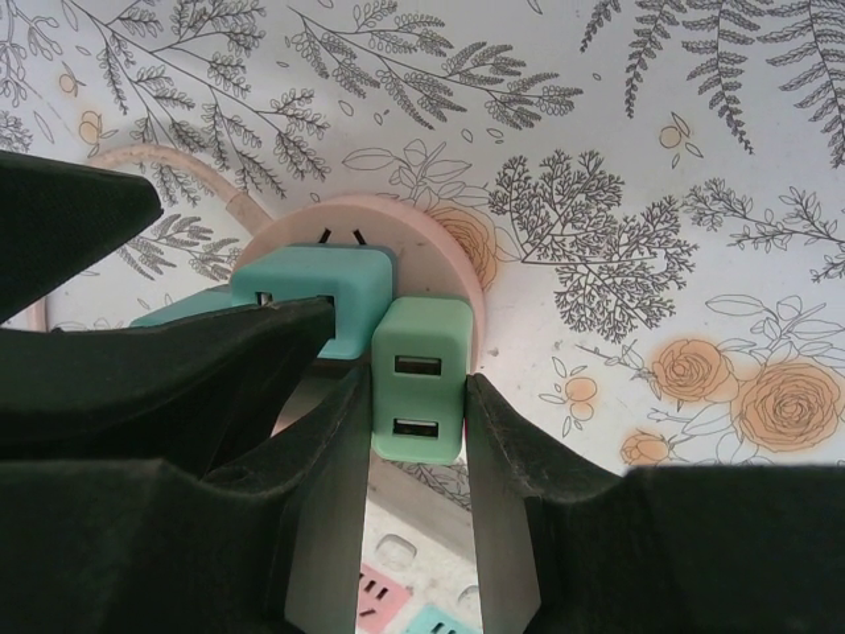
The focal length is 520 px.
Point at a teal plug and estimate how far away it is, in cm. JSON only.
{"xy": [424, 336], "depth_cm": 13.6}
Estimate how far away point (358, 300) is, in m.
0.14
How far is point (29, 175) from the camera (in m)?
0.12
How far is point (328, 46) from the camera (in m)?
0.19
